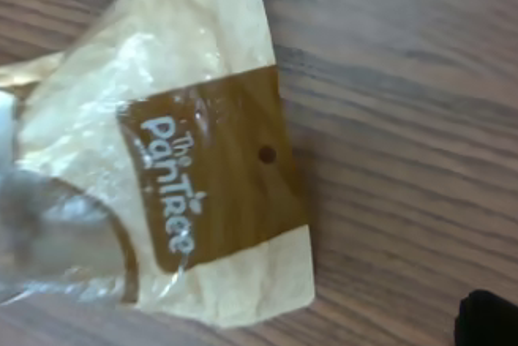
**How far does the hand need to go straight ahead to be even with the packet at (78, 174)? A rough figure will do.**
Approximately 11 cm

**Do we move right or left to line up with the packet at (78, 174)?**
Left

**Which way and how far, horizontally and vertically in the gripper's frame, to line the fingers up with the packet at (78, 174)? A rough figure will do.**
Left: 5 cm, then down: 3 cm

